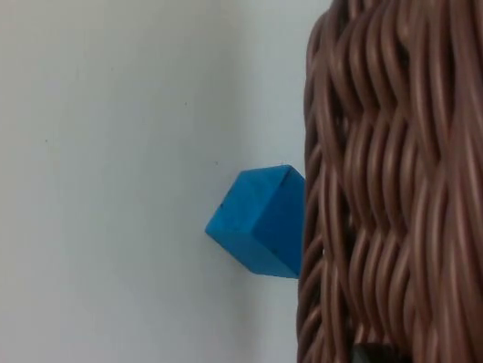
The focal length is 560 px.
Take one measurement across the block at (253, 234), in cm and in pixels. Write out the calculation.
Actual size ≈ 6.9 cm
Endpoints: (251, 272), (258, 168)
Size in pixels = √((258 - 251)² + (272 - 168)²) = 104 px
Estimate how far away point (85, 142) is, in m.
0.316
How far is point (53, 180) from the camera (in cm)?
30.7
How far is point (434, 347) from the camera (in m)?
0.099
